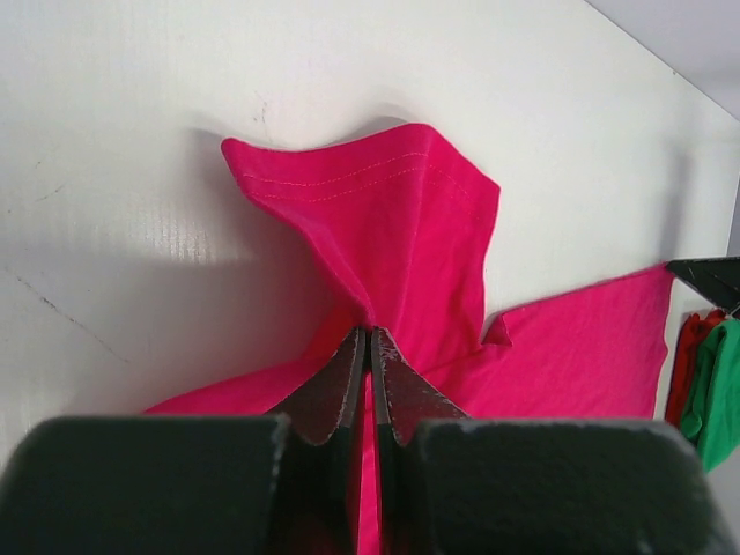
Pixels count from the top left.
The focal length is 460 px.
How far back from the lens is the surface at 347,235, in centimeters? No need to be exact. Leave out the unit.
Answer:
19
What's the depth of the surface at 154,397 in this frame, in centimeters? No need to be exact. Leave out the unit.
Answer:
15
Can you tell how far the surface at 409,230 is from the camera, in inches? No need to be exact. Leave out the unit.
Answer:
8
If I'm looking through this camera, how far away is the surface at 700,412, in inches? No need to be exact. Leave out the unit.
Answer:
24
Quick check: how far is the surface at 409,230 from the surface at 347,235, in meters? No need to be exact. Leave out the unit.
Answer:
0.03
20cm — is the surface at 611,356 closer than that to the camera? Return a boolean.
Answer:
False
